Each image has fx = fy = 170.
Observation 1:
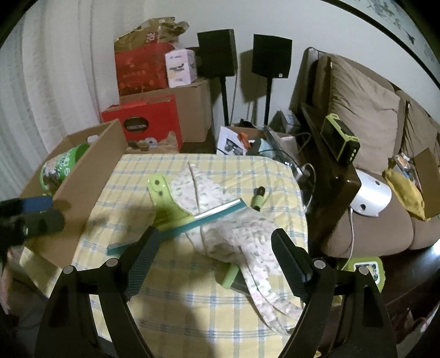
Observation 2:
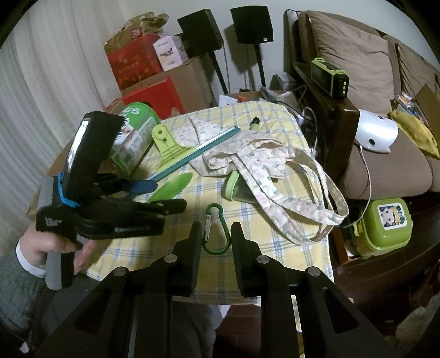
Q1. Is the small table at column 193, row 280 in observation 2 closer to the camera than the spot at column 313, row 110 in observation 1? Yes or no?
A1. yes

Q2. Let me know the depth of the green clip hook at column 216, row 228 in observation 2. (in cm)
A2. 19.0 cm

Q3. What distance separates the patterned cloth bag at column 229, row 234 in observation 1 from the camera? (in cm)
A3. 21.0 cm

